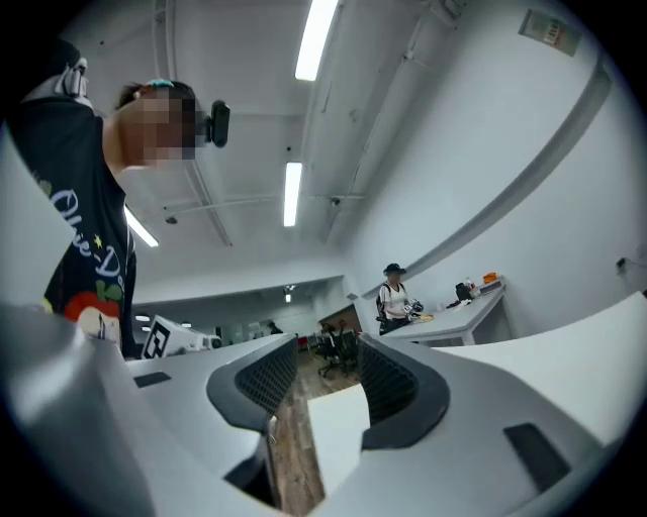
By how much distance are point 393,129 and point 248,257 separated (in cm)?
378.6

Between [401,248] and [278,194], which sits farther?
[278,194]

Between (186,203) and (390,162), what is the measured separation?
3604mm

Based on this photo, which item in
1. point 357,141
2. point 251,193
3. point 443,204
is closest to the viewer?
point 443,204

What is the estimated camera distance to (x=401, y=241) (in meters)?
2.191

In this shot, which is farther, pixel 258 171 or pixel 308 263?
pixel 308 263

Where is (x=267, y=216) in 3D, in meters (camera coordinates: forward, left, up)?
(3.114, 1.230, 0.883)

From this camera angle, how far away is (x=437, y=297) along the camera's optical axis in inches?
71.36

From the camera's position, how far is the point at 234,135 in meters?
1.569

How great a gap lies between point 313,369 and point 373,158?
472.1 cm

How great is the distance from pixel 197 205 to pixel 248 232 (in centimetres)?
128.4

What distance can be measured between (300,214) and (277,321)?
4448mm

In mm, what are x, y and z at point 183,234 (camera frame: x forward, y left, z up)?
(2765, 3254, 526)

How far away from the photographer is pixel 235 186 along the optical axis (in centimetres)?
226.0

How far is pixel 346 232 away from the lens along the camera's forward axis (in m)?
3.824

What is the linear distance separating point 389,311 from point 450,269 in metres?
0.940

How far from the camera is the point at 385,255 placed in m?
2.601

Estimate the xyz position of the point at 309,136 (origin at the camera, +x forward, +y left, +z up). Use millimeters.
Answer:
(1694, 193, 1588)

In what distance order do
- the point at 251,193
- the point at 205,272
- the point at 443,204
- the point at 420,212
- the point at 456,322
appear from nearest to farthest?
1. the point at 456,322
2. the point at 443,204
3. the point at 420,212
4. the point at 251,193
5. the point at 205,272

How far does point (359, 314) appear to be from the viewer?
3620mm

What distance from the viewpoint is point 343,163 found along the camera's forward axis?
2.344m

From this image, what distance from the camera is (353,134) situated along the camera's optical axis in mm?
1915
